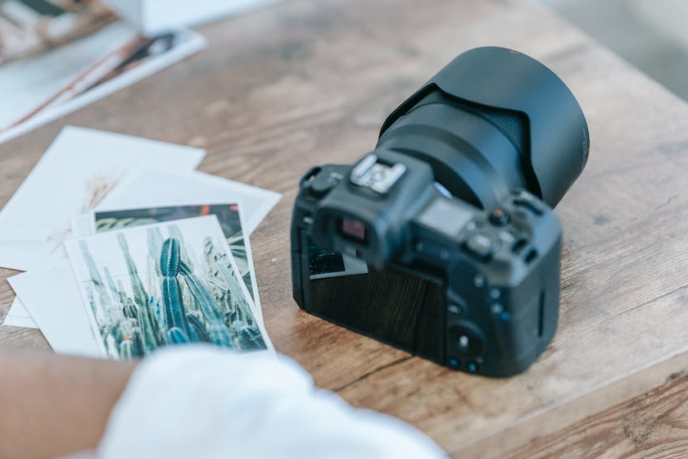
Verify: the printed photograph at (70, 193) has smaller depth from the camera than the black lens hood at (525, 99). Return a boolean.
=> false
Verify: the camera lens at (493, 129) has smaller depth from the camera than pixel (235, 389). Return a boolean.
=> false
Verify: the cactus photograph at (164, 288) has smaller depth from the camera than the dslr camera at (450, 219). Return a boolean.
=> false
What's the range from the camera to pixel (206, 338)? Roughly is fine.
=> It's 68 cm away.
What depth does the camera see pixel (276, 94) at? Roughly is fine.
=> 86 cm or so.
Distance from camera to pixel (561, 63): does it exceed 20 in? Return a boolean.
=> true
